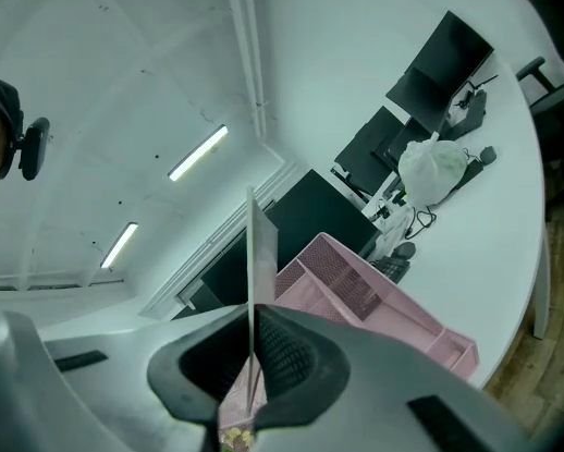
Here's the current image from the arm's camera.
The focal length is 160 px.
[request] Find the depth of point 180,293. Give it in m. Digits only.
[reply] 3.25
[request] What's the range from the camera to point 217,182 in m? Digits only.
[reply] 3.05
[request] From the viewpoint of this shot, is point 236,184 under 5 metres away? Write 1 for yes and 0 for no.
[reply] 1
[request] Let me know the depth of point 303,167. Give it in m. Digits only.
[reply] 3.48
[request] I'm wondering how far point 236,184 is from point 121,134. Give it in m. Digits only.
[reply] 2.12
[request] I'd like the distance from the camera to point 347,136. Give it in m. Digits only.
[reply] 1.98
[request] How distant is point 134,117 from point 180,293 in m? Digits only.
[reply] 3.59
